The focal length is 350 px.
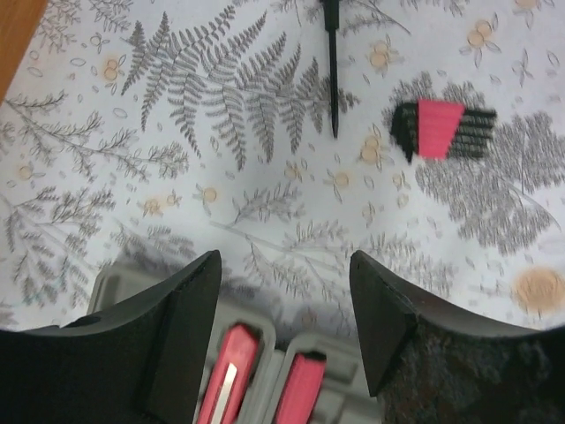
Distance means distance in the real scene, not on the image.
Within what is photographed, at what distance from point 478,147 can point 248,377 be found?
0.680 ft

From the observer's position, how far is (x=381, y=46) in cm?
21.7

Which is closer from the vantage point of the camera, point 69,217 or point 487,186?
point 487,186

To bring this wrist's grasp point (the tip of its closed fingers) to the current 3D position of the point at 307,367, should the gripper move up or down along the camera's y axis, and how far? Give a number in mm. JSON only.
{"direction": "down", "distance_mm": 74}

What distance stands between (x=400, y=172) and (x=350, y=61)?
7.8 centimetres

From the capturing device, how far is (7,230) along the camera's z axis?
0.247 meters

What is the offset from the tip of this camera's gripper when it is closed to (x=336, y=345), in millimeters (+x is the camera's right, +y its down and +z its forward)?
(32, 61, 63)

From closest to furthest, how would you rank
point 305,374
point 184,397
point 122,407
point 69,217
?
point 122,407, point 184,397, point 305,374, point 69,217

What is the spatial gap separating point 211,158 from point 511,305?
0.220 metres

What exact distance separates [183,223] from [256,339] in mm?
92

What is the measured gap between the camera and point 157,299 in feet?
0.295

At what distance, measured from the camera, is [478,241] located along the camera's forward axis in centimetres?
22.2

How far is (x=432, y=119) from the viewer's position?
0.691 ft

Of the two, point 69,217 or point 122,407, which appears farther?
point 69,217

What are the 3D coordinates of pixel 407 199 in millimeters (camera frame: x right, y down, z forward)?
(79, -11, 224)

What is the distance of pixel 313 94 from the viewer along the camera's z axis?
0.731 ft

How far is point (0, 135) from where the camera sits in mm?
241

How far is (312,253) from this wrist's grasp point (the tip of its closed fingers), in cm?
8.4

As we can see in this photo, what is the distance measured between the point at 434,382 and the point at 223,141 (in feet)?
0.645

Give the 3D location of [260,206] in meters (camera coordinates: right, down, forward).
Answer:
(-0.017, -0.006, 0.231)

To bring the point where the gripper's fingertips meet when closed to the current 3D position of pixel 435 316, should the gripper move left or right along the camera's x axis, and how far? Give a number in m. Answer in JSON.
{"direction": "right", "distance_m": 0.034}

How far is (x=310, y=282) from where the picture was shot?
23.3 cm

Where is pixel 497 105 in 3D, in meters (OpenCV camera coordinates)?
(0.133, -0.069, 0.215)

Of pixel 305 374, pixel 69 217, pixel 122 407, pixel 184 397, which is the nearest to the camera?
pixel 122 407

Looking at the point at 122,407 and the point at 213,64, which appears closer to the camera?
the point at 122,407

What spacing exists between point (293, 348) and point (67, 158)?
200 mm

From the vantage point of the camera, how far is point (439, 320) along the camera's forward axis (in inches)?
2.91
